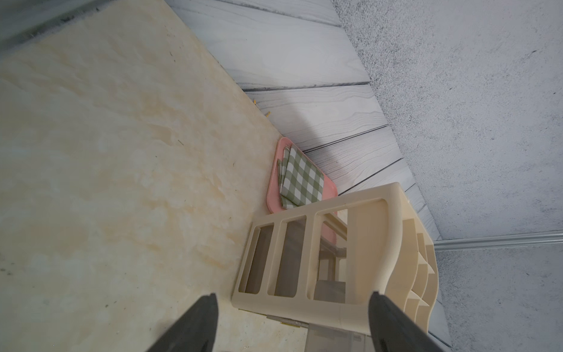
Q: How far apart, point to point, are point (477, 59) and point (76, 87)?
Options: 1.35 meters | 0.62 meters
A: 0.62 meters
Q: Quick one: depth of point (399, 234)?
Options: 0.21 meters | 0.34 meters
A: 0.21 meters
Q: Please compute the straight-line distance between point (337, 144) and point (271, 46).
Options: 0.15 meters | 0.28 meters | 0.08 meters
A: 0.28 meters
